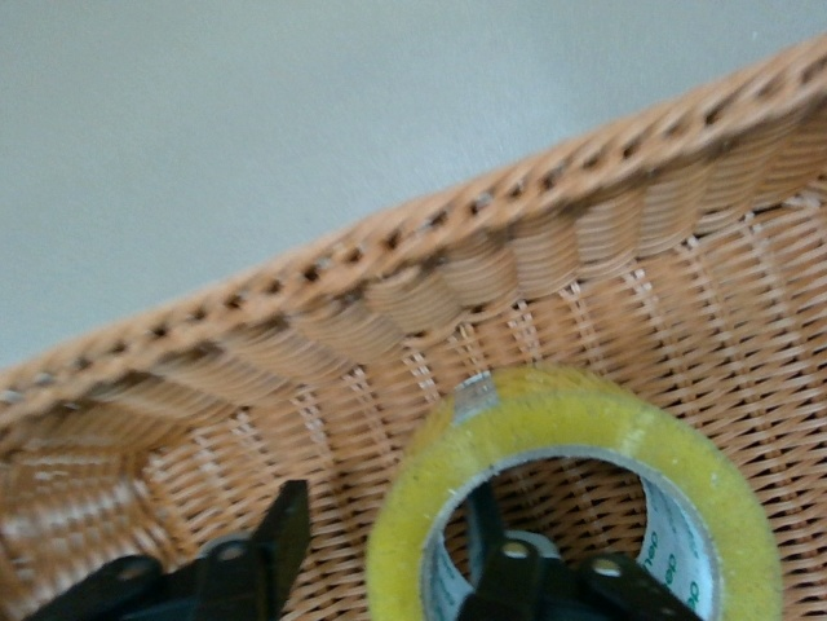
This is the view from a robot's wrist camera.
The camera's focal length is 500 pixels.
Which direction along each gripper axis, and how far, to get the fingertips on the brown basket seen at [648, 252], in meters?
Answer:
0.09 right, 0.08 up, 0.01 forward
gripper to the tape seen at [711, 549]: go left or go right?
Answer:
right
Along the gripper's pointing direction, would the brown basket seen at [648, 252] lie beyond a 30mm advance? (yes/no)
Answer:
no
